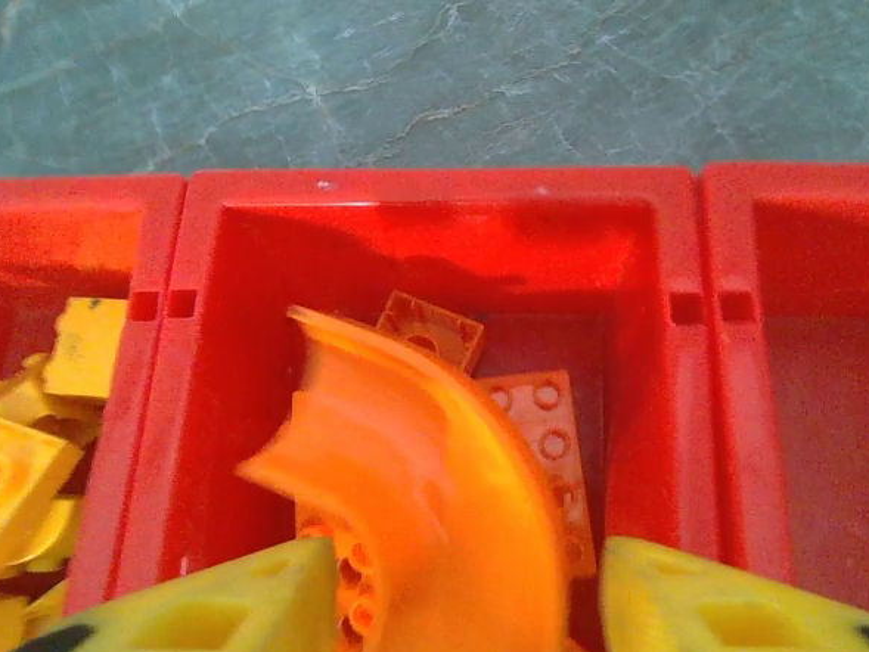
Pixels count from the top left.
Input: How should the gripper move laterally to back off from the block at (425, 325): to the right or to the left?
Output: Right.
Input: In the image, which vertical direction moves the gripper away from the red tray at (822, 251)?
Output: Down.
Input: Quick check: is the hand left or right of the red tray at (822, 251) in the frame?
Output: Left.
